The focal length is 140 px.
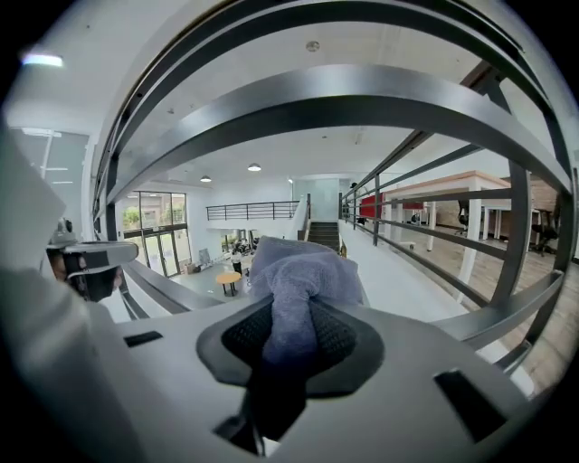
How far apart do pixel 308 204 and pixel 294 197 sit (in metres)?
2.08

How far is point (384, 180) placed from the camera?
197.63 inches

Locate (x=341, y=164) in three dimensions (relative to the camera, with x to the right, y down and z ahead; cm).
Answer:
(222.7, -283.6, 549.1)

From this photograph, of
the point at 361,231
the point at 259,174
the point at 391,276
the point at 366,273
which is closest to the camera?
the point at 391,276

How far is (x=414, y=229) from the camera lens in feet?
2.29

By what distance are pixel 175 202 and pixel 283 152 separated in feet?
20.64

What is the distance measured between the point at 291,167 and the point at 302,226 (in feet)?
10.02

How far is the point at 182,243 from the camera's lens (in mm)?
6458

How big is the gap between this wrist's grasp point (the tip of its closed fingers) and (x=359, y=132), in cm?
592.4

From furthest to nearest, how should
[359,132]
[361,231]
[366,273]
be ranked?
[359,132]
[361,231]
[366,273]

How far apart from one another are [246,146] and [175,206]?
16.242 feet

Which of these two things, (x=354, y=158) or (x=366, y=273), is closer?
(x=366, y=273)

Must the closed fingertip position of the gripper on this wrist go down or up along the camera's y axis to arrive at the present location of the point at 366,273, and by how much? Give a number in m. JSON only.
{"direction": "down", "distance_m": 0.476}

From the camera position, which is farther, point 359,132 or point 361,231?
point 359,132

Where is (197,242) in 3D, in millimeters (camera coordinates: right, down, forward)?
(-5580, 860, 7248)

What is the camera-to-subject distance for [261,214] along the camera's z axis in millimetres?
6985

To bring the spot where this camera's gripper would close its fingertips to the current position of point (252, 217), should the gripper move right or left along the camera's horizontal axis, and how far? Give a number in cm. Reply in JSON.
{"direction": "left", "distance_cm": 201.7}

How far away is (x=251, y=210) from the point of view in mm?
7110

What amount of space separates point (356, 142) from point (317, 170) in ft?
7.00

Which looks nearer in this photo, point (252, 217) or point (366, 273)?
point (366, 273)

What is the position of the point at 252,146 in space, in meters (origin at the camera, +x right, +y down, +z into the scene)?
(-1.758, -3.780, 5.664)

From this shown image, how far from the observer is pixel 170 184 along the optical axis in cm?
548.2

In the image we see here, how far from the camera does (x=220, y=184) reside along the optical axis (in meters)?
7.54

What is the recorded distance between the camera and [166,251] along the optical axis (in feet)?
18.07

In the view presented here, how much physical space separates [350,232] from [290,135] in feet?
15.06

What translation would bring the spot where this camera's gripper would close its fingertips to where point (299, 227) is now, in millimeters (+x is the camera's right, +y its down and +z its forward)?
(309, -89, 4438)

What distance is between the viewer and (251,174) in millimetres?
6677
